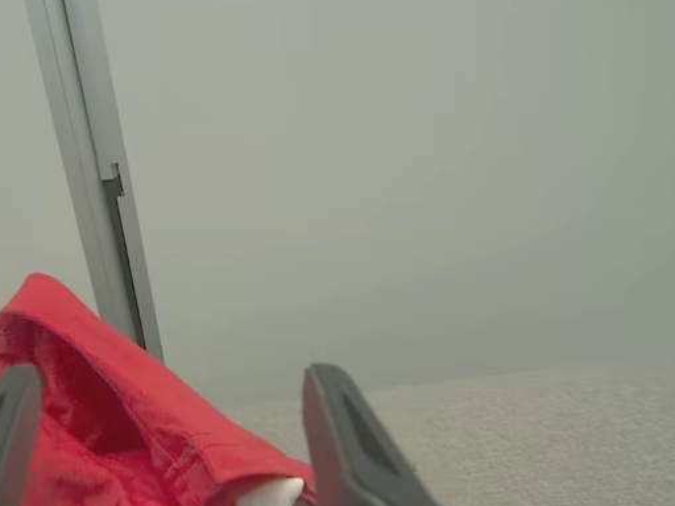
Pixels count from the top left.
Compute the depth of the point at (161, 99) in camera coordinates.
The point at (161, 99) sits about 25.9 inches away.
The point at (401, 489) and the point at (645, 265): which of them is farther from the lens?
The point at (645, 265), it's more distant.
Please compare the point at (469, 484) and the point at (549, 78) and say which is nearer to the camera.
It looks like the point at (469, 484) is nearer.
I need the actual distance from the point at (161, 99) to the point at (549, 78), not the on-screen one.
It's about 14.8 inches.
